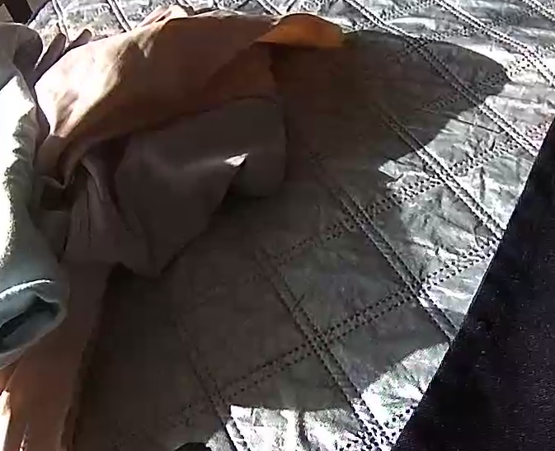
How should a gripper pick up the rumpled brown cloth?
Pinch a raised fold of the cloth and lift it gently, taking care not to catch the cover underneath.
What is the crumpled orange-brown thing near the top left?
It looks like a bunched-up piece of fabric, possibly a garment.
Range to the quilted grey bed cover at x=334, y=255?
Around 29.0 centimeters.
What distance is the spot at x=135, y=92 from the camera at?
31.0 centimeters or so.
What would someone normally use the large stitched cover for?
It is normally spread over a bed to protect it and keep people warm.
